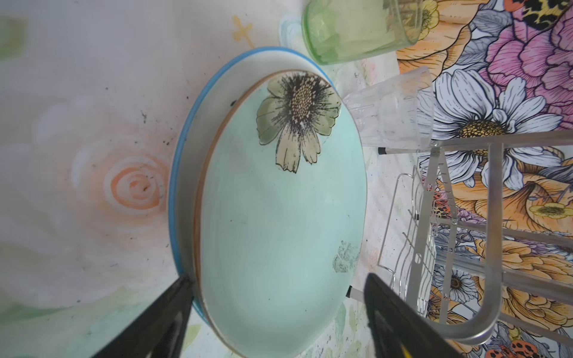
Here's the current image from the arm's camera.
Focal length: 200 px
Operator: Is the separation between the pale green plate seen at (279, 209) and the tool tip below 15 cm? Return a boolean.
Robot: true
